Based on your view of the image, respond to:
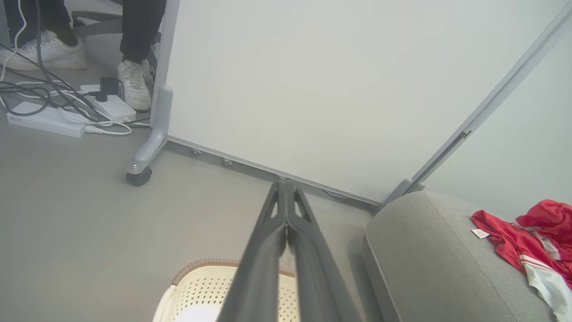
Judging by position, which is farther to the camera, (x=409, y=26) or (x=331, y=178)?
(x=331, y=178)

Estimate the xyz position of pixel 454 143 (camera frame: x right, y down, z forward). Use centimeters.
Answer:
(64.9, -6.9, 84.7)

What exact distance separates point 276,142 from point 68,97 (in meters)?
0.754

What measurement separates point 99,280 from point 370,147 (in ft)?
2.791

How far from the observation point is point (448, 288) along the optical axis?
1.431ft

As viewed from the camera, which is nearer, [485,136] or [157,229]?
[157,229]

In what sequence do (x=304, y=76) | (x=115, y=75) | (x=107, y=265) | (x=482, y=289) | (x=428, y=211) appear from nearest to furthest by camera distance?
(x=482, y=289) < (x=107, y=265) < (x=428, y=211) < (x=304, y=76) < (x=115, y=75)

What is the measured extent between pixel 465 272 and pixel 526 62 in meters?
0.714

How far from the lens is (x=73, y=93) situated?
802mm

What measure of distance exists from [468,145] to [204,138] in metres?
0.993

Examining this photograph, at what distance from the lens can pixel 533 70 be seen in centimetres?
68.3

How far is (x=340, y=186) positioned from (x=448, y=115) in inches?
18.20

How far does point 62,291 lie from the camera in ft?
1.321

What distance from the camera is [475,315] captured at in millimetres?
379

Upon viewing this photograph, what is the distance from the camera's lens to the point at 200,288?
438 mm

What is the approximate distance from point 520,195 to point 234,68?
1.414 metres

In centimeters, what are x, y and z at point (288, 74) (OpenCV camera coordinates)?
(1.0, -25.1, 66.9)

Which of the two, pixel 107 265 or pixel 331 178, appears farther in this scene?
pixel 331 178

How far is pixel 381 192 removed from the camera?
978mm

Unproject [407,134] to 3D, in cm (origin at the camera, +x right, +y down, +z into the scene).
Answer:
(44.0, -9.7, 81.0)

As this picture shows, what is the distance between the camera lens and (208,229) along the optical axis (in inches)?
25.22

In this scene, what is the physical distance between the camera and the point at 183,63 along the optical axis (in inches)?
25.28

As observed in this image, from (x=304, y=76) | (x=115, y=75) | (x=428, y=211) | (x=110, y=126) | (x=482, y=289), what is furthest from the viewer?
(x=115, y=75)
